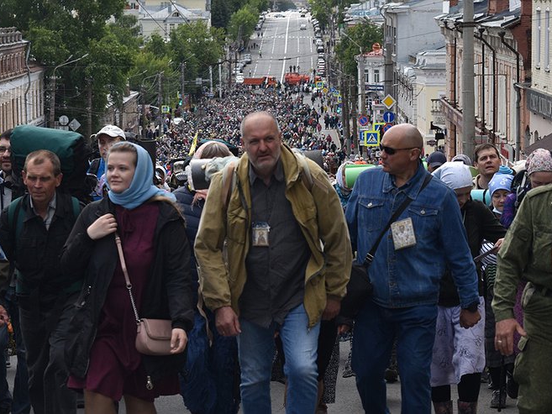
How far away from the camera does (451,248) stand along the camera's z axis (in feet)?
23.8

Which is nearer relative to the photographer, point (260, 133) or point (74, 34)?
point (260, 133)

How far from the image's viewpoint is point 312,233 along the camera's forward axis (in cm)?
677

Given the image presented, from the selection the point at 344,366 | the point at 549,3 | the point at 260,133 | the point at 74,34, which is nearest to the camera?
the point at 260,133

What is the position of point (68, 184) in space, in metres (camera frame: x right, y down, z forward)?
(-1.22, -0.13, 7.98)

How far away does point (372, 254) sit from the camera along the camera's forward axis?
7.29 meters

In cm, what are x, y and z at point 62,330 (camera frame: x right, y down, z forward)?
(-115, 67, 734)

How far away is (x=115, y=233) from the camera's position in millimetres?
6790

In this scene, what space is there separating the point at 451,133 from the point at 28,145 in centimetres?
4803

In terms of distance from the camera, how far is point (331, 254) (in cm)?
687

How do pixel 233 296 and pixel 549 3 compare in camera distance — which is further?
pixel 549 3

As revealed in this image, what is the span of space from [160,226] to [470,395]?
239 centimetres

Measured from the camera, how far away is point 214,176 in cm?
692

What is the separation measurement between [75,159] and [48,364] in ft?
4.01

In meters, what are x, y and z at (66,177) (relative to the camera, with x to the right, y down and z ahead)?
(-1.22, -0.17, 7.94)

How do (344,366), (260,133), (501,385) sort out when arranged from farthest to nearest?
(344,366), (501,385), (260,133)

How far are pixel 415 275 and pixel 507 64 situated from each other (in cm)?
3623

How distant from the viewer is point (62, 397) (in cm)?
756

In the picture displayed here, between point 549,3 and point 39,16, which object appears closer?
point 549,3

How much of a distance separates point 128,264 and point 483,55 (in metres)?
38.1

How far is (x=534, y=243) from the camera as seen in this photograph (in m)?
6.48

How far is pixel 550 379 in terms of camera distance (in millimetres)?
6448

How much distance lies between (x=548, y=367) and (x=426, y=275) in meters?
1.00
